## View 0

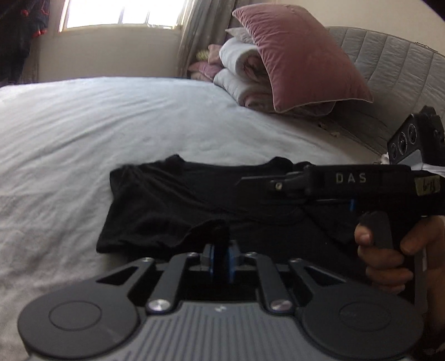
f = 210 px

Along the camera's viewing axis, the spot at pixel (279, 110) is 66.4 cm out.
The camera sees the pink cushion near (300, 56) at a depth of 55.5 cm.
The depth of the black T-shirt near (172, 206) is 21.3 cm.
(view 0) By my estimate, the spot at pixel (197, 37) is 161.8 cm from the camera.
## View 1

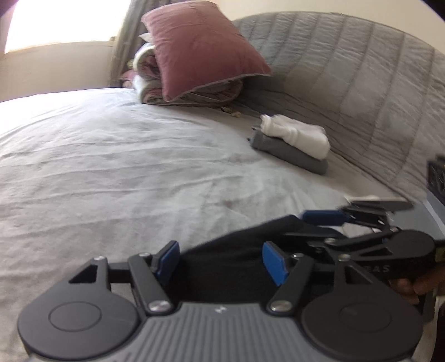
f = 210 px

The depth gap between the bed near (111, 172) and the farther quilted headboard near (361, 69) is 26.1 cm.
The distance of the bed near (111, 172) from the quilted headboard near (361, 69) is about 84.8 cm.
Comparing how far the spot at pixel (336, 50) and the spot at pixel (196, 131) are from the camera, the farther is the spot at pixel (336, 50).
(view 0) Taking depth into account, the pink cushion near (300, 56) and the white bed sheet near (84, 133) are 68.5 cm apart.
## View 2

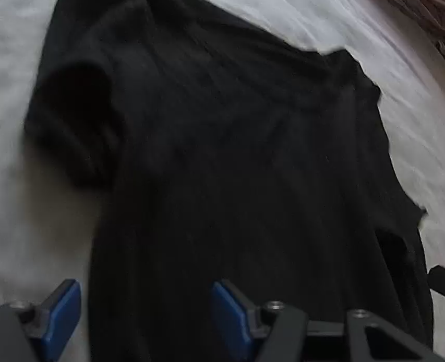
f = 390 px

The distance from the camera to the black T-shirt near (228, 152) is 25.2 cm.
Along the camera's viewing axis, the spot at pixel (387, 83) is 47.5 cm out.
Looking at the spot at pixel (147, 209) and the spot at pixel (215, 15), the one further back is the spot at pixel (215, 15).
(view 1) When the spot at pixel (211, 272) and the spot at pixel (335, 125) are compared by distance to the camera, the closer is the spot at pixel (211, 272).
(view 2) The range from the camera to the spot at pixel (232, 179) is 24.1 cm.
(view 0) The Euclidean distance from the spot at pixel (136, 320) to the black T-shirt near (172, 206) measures 16.6 cm.
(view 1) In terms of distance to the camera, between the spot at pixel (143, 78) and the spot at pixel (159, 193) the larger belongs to the spot at pixel (143, 78).
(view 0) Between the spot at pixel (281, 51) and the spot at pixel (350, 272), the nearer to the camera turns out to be the spot at pixel (350, 272).
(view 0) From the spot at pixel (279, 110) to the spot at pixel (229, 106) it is 17.3 cm.
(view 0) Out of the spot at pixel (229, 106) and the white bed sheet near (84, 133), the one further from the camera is the spot at pixel (229, 106).
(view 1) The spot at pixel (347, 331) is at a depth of 4.2 cm.
